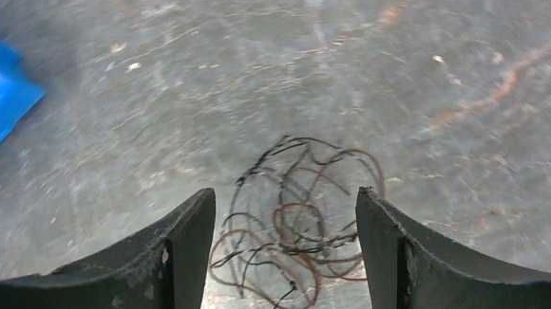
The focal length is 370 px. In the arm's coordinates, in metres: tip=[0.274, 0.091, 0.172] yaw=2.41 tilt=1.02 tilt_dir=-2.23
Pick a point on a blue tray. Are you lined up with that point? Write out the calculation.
Blue tray: at (11, 96)
Going straight down, the gripper lands at: (309, 200)
Gap right in the image ≈ -0.229 m
Gap up in the image ≈ 0.085 m
Image right, in the arm's axes = (cos(yaw), sin(yaw)) = (cos(2.41), sin(2.41)) = (-0.744, 0.668)
Image up, in the arm's axes = (-sin(yaw), cos(yaw)) = (-0.668, -0.744)
Move = gap right · image right + gap up · image up = -0.229 · (-0.744, 0.668) + 0.085 · (-0.668, -0.744) = (0.114, -0.216) m
Target = tip + move = (0.274, 0.091) + (0.114, -0.216) = (0.388, -0.125) m
Distance to move = √(0.114² + (-0.216)²) = 0.244 m
Lined up (within 0.02 m)? 0.244 ≥ 0.02, so no
